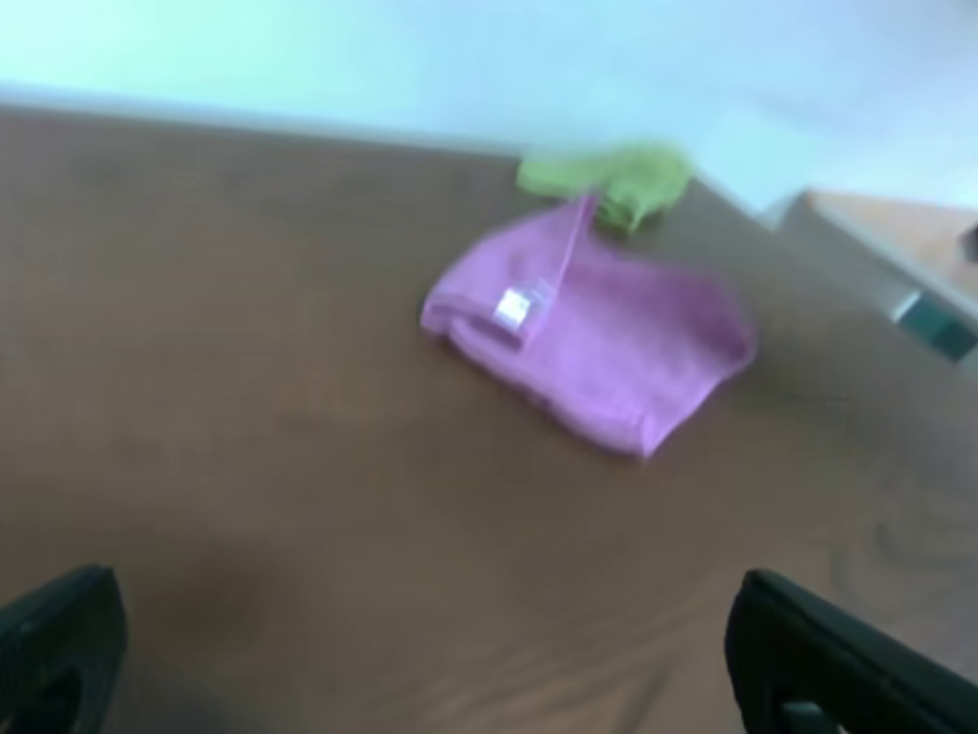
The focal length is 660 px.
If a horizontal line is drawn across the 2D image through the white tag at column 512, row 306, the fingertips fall below it.
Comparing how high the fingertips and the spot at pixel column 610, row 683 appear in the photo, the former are higher.
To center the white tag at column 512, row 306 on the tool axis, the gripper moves 6.3 cm to the right and 9.0 cm down.
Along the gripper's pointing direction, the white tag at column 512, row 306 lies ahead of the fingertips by 35.7 cm.
